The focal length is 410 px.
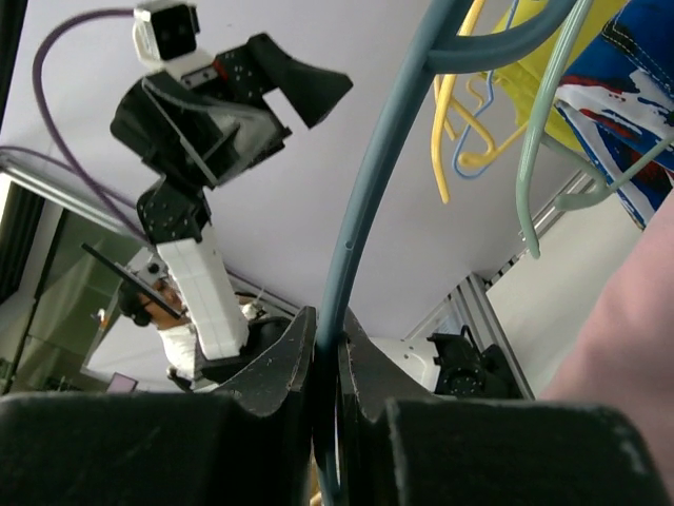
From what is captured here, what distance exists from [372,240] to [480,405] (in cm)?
81.5

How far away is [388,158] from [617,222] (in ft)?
2.176

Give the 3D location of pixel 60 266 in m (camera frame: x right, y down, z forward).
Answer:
(-2.671, 0.092, 3.947)

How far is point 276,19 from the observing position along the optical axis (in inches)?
24.87

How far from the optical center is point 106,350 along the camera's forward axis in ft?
11.397

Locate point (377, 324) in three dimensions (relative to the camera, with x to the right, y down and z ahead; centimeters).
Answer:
(9.5, 15.7, 96.4)

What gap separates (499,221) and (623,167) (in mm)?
485

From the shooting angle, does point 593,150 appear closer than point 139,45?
Yes

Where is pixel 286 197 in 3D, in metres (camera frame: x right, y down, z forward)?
(-0.096, -0.114, 0.799)

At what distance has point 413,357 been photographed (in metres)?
0.578

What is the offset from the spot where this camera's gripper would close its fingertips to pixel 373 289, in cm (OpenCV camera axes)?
(8.4, 5.2, 76.1)

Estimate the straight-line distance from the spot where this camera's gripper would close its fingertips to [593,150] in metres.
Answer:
0.291

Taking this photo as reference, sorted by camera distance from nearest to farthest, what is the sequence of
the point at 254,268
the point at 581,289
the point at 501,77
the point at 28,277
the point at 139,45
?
the point at 139,45 → the point at 501,77 → the point at 581,289 → the point at 254,268 → the point at 28,277

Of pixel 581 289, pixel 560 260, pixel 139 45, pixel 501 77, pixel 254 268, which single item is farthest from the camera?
pixel 254 268

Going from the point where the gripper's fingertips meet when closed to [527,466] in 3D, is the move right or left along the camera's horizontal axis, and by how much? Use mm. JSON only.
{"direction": "right", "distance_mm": 18}

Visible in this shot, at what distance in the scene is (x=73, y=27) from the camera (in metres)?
0.651

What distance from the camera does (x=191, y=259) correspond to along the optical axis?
19.19 inches

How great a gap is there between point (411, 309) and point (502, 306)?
9.09 inches

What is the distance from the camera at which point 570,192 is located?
28.00 inches

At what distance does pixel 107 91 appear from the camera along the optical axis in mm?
699

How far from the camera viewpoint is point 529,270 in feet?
2.409

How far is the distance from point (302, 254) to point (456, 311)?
343 mm

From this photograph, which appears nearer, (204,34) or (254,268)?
(204,34)

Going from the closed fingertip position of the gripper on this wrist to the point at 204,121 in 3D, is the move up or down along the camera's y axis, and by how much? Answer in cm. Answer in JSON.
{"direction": "up", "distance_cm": 12.7}

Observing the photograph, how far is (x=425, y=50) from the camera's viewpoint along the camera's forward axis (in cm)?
8.1

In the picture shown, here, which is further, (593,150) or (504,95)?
(504,95)

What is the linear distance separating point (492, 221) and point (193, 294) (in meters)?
0.578
